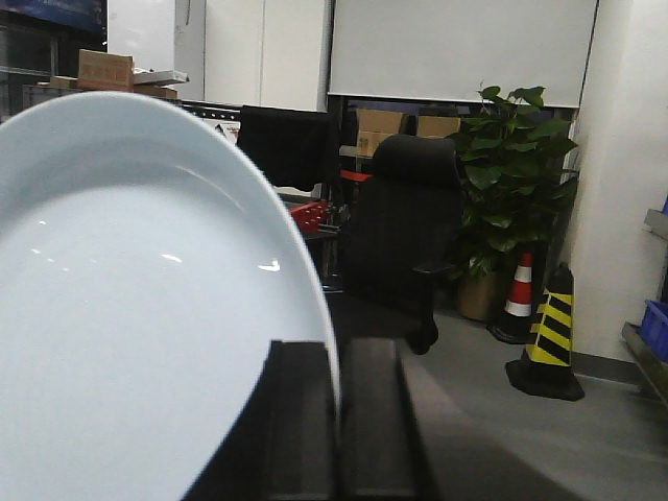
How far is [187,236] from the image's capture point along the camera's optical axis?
173 millimetres

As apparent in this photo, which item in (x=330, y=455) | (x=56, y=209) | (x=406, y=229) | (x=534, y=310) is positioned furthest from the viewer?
(x=534, y=310)

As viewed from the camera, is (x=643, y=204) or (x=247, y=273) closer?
(x=247, y=273)

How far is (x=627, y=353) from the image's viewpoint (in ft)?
7.849

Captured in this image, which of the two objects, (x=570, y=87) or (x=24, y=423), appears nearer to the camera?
(x=24, y=423)

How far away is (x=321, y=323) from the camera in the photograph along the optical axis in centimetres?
14.3

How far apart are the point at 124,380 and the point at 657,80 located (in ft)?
8.532

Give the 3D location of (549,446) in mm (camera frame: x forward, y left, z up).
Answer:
(1911, -798, -789)

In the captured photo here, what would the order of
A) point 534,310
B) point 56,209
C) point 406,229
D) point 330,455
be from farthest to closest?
point 534,310
point 406,229
point 56,209
point 330,455

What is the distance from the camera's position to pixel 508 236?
2684 millimetres

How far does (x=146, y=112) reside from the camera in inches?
6.45

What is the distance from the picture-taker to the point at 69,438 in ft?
0.539

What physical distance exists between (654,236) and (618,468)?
3.346 ft

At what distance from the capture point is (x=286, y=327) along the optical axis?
153 mm

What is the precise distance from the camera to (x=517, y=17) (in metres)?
3.124

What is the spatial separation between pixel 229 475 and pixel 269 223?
89 millimetres

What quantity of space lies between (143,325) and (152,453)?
0.039 m

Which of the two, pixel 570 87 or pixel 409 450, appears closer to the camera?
pixel 409 450

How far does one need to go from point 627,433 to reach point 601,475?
1.183 ft

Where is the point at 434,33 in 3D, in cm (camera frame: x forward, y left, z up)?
(333.6, -65.7, 127.4)

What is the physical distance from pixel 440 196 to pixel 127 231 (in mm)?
1844

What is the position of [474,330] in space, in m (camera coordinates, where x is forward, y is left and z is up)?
(2.969, -0.814, -0.565)

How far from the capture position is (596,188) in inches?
93.25
